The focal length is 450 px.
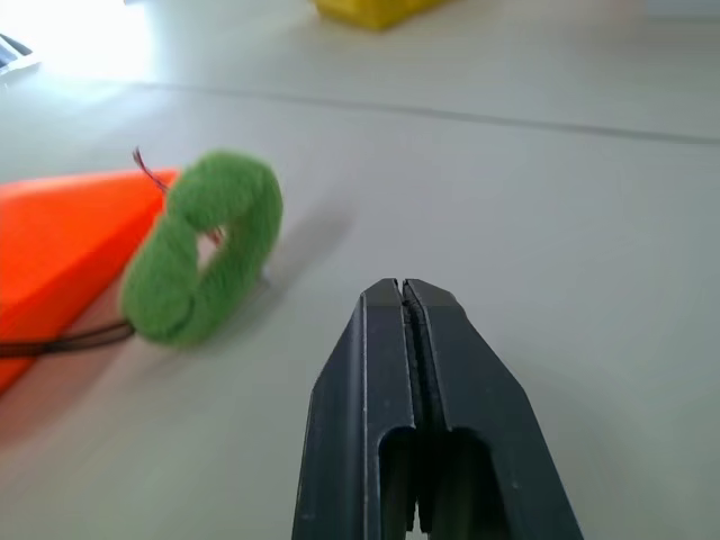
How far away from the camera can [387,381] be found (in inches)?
2.44

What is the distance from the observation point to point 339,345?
2.81 inches

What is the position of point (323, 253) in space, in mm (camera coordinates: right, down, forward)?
(-13, -7, 188)

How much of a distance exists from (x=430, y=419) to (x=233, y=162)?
0.13 metres

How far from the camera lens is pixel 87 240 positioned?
0.19 metres

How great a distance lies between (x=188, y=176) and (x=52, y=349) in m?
0.10

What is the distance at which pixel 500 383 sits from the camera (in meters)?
0.06

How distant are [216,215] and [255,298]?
3.8cm

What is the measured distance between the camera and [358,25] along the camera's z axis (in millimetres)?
385

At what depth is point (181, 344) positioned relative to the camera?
0.17m

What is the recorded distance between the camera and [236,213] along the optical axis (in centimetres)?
16.4

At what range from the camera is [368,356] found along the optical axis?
6.6 cm

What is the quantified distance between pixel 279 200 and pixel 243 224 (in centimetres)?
1.8

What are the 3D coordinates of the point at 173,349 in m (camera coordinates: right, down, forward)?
(-0.070, 0.031, 0.170)

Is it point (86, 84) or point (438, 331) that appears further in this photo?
point (86, 84)

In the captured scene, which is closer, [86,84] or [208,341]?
[208,341]

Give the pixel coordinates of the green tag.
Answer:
(204, 249)

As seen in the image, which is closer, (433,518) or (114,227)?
(433,518)
